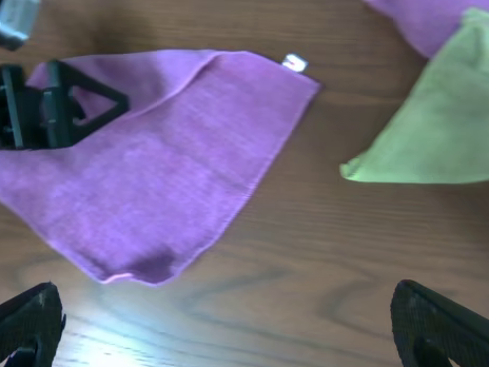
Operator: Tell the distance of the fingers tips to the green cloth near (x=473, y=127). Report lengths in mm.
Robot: about 354 millimetres
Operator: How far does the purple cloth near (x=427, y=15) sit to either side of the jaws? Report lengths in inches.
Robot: right by 8.5 inches
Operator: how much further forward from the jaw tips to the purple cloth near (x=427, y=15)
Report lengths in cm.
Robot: about 33.0 centimetres
